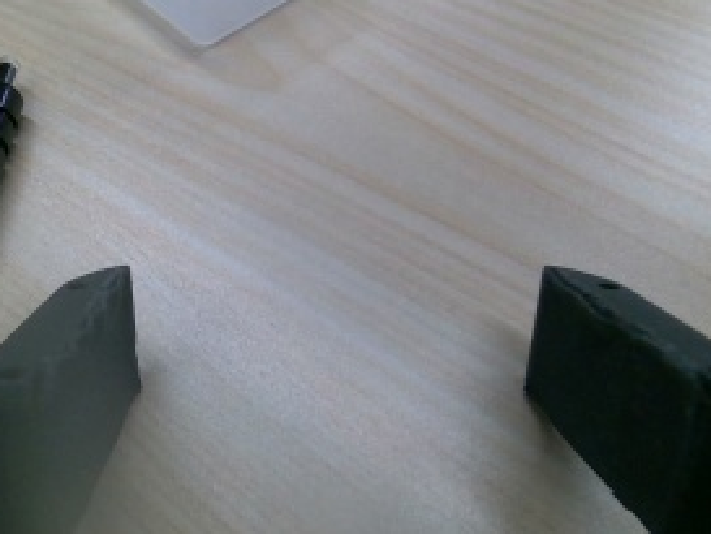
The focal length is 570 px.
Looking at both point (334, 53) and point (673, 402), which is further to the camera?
point (334, 53)

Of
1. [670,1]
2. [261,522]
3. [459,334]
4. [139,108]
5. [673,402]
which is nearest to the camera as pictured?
[673,402]

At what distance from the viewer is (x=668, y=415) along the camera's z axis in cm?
6.8

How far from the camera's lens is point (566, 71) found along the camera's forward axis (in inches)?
6.06

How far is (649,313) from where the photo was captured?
7.7 centimetres

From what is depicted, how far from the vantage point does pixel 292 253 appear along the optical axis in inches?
4.62

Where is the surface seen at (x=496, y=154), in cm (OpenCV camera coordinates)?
(3.2, -2.6, 13.7)

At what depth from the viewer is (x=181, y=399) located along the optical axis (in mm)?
99

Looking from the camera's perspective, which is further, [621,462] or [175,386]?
[175,386]

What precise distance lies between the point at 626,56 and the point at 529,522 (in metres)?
0.123

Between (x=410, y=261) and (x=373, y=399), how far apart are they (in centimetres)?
3.1

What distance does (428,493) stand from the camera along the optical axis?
9.7cm

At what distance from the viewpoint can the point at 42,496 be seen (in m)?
0.060

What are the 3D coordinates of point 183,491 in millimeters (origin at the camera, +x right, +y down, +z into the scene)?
(-29, 38, 92)

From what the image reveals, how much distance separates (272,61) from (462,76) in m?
0.049

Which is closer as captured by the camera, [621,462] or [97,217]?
[621,462]

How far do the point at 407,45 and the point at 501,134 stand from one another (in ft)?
0.120

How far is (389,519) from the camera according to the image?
0.094m

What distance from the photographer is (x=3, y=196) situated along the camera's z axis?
0.116 m

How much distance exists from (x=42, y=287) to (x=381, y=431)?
0.236ft

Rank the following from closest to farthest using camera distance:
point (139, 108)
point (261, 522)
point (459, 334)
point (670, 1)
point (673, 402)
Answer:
point (673, 402)
point (261, 522)
point (459, 334)
point (139, 108)
point (670, 1)

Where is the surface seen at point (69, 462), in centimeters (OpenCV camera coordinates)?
(-3.5, 2.4, 6.5)
